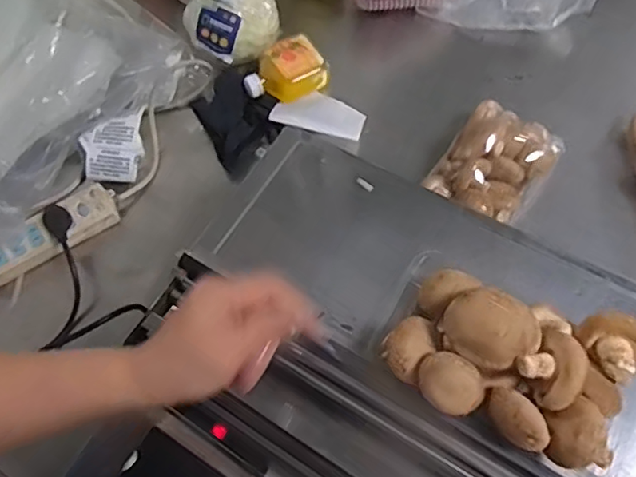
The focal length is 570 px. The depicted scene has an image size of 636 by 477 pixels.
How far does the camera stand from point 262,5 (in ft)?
2.50

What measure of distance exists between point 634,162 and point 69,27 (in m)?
0.76

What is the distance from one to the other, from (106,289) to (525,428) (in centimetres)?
52.0

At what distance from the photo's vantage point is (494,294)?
16.31 inches

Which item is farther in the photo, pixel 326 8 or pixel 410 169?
pixel 326 8

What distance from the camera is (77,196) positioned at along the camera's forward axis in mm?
691

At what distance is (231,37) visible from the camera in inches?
29.79

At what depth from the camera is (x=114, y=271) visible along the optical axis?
0.71 m

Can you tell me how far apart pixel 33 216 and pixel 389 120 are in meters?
0.58

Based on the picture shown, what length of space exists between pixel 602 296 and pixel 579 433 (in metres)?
0.14

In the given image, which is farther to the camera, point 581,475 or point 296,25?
point 296,25

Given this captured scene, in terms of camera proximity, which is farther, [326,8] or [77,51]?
[326,8]

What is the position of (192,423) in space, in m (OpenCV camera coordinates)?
(-0.109, 0.159, 0.480)

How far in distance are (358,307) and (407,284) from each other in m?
0.04

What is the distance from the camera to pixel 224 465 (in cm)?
48.2

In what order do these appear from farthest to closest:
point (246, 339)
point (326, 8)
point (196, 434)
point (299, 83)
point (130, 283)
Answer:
point (326, 8), point (299, 83), point (130, 283), point (196, 434), point (246, 339)

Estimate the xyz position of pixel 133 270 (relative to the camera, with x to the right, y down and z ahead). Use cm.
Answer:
(-23.2, 4.0, 69.4)

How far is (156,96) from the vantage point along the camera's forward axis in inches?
30.56

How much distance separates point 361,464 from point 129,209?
469mm

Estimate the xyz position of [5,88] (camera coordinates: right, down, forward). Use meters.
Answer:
(-0.441, -0.213, 0.765)

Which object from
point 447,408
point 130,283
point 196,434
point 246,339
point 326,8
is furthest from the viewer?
point 326,8

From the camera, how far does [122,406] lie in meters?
0.32

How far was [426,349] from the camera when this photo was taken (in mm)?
419
